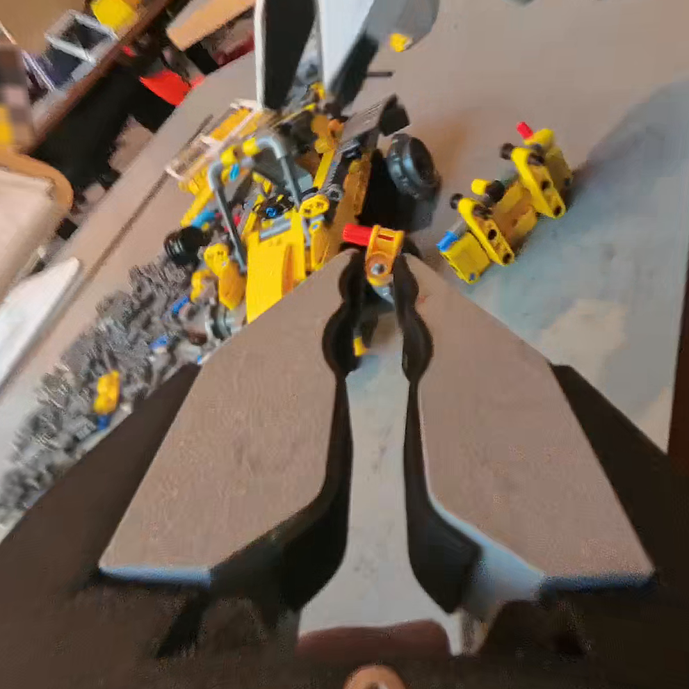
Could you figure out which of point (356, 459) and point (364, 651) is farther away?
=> Point (356, 459)
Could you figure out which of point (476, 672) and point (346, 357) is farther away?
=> Point (346, 357)
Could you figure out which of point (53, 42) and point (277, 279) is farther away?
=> Point (53, 42)
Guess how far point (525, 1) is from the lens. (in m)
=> 0.143 m
